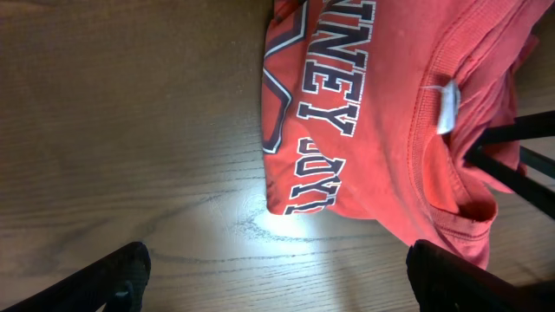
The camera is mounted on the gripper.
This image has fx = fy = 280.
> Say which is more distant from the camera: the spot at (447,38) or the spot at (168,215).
the spot at (168,215)
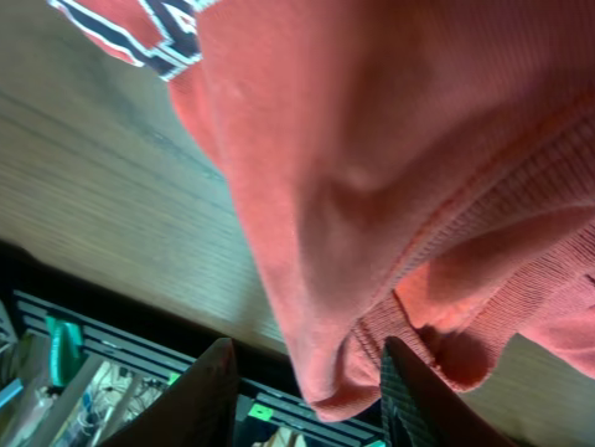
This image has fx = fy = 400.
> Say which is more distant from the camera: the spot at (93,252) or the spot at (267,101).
the spot at (93,252)
